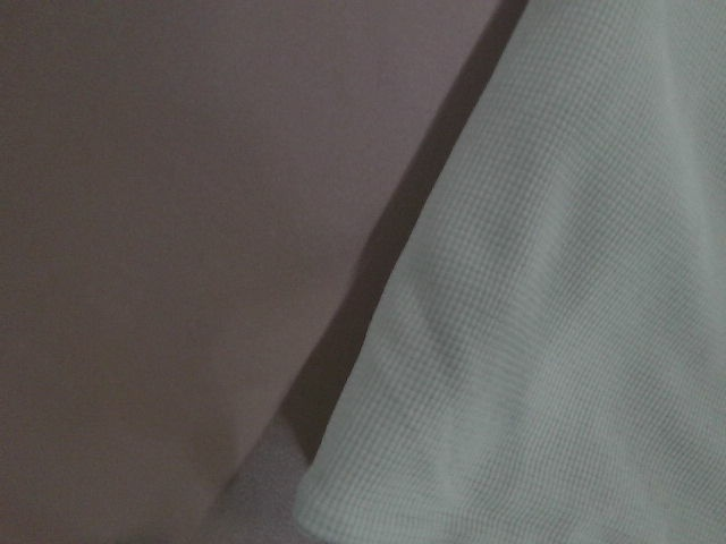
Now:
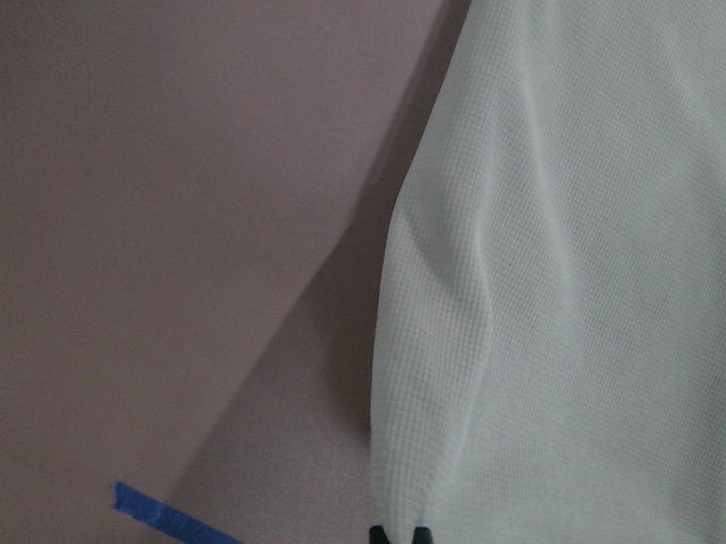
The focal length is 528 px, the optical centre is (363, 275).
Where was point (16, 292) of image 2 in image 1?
out of view
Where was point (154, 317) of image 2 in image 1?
[161, 339]
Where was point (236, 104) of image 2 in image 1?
[271, 61]
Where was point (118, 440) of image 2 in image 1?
[113, 496]
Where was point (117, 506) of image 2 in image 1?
out of view
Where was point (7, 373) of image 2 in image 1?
out of view
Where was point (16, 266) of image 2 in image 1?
out of view
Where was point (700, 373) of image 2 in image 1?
out of view
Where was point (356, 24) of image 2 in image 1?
out of view
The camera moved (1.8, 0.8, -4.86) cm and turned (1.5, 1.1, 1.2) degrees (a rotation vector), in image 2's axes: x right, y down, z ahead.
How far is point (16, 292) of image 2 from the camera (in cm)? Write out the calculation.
Same point in image 1: out of view, so can't triangulate
Depth ~ 19.1 cm
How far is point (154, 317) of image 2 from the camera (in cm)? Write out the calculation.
Same point in image 1: (161, 339)
Lens distortion: small
Without the rotation = (161, 339) rotated by (-1.5, -1.1, -1.2) degrees = (150, 358)
Parallax in y = 358 - 317 = 41 px
Pixels from centre = 358 - 275 = 83 px
Depth = (focal length * move down - pixels from centre * move ahead) / parallax = (528 * 0.8 - 83 * (-4.86)) / 41 = (422.4 - (-403.38)) / 41 = 825.78 / 41 = 20.1 cm
